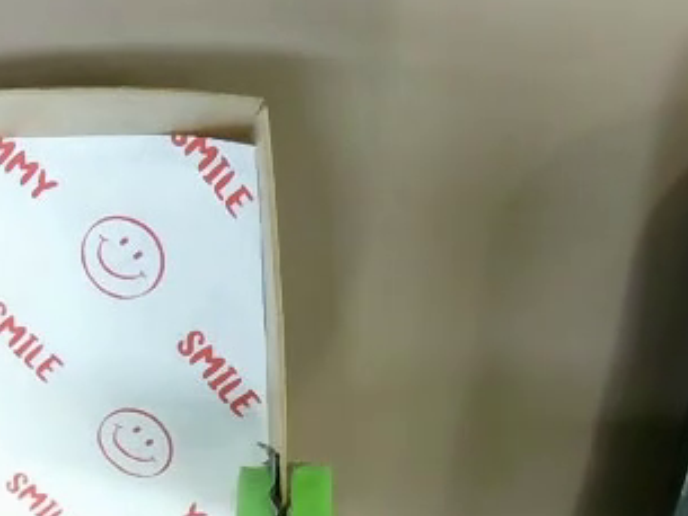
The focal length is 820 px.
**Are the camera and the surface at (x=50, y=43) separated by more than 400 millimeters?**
No

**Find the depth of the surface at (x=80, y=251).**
It's about 145 millimeters away.

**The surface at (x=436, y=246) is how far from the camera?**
It's roughly 161 millimeters from the lens.

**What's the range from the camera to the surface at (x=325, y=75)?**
That's 152 millimeters.

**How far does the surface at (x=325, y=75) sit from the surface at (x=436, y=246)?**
About 40 millimeters apart.

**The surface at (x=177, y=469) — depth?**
Maybe 158 millimeters.

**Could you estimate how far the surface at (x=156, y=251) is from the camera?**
Estimated at 145 millimeters.

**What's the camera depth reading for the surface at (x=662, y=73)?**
The depth is 149 millimeters.

